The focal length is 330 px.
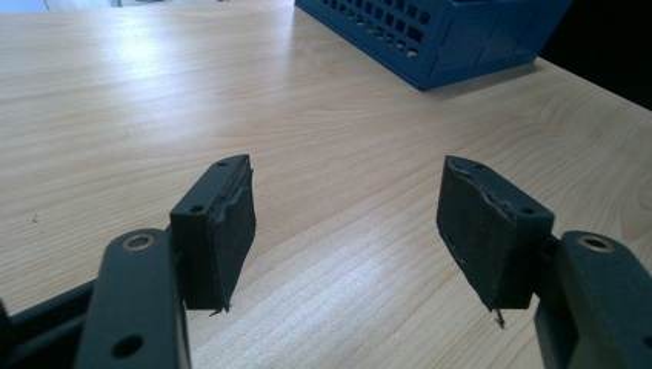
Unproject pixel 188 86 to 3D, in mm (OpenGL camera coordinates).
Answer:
(-121, 86, -293)

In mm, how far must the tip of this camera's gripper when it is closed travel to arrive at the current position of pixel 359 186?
133

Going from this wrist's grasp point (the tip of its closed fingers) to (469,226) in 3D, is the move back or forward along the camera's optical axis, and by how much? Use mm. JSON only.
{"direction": "back", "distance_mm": 18}

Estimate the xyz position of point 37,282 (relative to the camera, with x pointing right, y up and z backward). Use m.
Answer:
(-0.138, -0.047, -0.159)

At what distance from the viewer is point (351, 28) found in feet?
1.348

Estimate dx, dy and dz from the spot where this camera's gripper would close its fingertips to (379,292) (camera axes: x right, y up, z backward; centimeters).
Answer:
(2.4, -6.4, -7.6)

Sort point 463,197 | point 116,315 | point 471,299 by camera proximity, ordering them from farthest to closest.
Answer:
point 471,299, point 463,197, point 116,315

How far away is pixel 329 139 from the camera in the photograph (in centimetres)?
27.2

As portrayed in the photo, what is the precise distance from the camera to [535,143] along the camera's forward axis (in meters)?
0.320

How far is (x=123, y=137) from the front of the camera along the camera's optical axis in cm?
23.6

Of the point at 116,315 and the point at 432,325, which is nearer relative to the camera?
the point at 116,315

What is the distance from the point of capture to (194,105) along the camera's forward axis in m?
0.276

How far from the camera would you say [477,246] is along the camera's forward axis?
0.086m

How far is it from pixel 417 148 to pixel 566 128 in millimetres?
192

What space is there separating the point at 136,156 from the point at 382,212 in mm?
171

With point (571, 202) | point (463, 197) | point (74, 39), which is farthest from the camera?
point (74, 39)

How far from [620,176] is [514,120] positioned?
0.339 ft

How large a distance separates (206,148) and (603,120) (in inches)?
16.88

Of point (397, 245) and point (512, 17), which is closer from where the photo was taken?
point (397, 245)

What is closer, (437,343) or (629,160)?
(437,343)

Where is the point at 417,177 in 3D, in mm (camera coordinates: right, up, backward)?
(70, 6, -257)

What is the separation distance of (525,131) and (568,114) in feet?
0.293

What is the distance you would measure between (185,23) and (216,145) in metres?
0.221

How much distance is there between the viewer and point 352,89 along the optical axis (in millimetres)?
336

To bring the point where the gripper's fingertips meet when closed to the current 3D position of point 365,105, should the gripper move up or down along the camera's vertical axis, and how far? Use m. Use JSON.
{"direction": "up", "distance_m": 0.071}

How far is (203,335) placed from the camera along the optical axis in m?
0.153

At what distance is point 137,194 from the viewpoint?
203 mm
